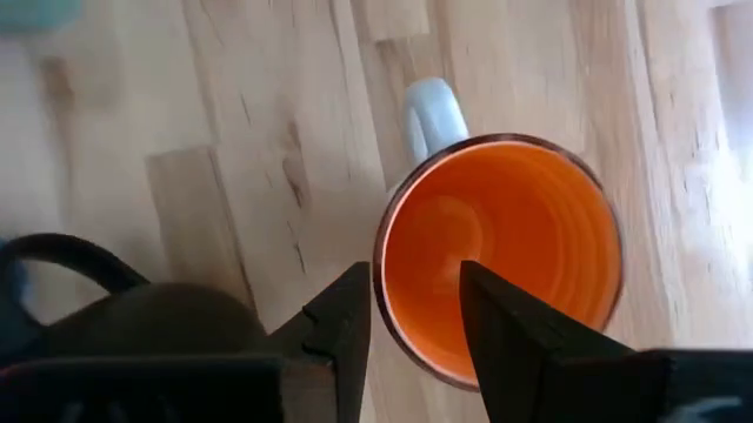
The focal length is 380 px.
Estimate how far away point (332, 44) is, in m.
0.223
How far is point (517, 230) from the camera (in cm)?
18.9
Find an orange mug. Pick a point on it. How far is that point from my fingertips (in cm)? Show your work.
Where the fingertips would meet: pixel (421, 278), depth ≈ 10.9 cm
Orange mug: pixel (506, 235), depth ≈ 20.1 cm
Forward = object depth - fingertip depth = 20.1 - 10.9 = 9.2 cm
Right of the fingertips ≈ 5.4 cm
Down from the fingertips ≈ -0.7 cm
Total distance = √(forward² + right² + down²) = √(9.2² + 5.4² + (-0.7)²) = 10.7 cm
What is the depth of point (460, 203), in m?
0.221
